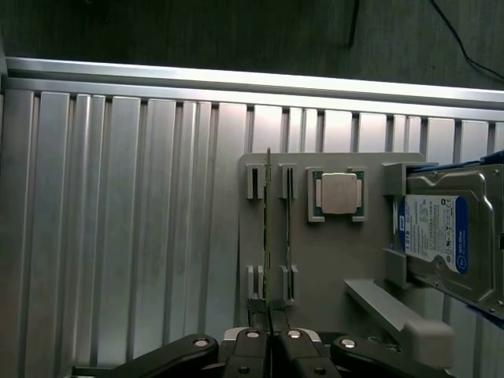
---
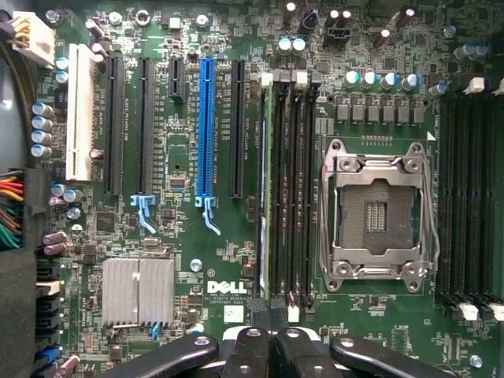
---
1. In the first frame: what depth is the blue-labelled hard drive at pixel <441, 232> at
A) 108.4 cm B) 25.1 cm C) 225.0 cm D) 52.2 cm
B
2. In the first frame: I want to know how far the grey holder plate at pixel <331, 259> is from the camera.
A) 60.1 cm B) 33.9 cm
B
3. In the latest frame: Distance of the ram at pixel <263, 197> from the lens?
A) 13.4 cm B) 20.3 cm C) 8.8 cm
B
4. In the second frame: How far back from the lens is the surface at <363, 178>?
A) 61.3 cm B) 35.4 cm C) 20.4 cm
C
